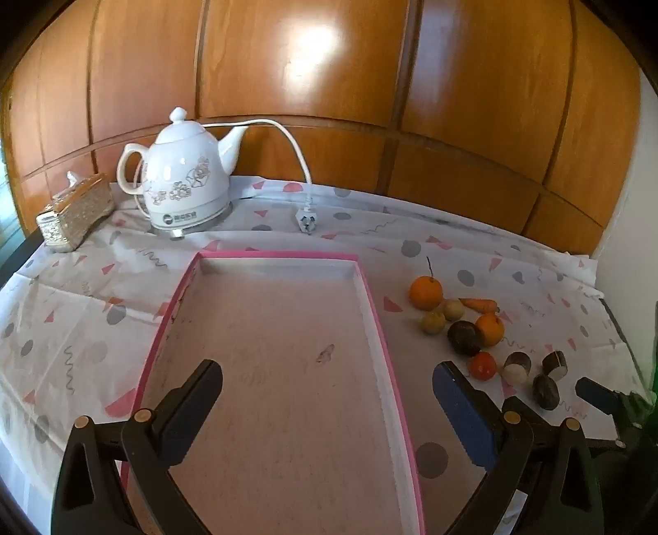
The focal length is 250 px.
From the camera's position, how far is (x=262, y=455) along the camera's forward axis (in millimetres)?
142

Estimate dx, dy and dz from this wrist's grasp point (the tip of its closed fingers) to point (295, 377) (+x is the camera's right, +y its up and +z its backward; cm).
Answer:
(-2.5, -3.8, -6.3)

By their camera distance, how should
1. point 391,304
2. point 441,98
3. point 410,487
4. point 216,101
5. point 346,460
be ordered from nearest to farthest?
point 410,487 → point 346,460 → point 391,304 → point 441,98 → point 216,101

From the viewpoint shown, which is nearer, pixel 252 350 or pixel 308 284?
pixel 252 350

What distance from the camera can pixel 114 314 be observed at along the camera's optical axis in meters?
0.209

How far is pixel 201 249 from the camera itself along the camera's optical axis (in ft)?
1.004

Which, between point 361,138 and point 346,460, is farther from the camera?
point 361,138

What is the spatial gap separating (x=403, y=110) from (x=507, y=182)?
27.3 centimetres

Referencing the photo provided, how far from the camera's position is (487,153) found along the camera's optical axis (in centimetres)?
37.5

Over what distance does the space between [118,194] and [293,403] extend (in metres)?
0.611

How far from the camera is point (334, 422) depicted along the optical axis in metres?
0.167

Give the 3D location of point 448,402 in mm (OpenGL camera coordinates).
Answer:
(49, -47, -86)

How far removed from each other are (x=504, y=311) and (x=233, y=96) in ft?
1.902

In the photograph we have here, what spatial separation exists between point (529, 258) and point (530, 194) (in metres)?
0.150

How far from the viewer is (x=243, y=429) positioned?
0.154m

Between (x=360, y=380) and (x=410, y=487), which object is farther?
(x=360, y=380)

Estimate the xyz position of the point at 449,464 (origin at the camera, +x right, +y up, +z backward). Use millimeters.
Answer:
(96, -139, -144)

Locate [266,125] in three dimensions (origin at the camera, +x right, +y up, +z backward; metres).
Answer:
(-0.110, 0.294, -0.385)

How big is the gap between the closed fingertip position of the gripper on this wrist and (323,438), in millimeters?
79

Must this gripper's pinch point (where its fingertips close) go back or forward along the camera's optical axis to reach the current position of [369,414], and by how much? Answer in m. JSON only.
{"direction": "forward", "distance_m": 0.044}

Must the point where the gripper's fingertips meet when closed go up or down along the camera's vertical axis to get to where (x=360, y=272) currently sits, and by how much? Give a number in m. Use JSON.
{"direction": "up", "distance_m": 0.049}

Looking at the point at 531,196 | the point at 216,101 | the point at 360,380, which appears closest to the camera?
the point at 360,380

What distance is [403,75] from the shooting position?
12.07 inches

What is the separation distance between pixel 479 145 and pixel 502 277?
0.850 ft

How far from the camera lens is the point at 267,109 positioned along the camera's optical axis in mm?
366

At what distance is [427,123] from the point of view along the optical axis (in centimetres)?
36.1

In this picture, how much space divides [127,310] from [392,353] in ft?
0.936
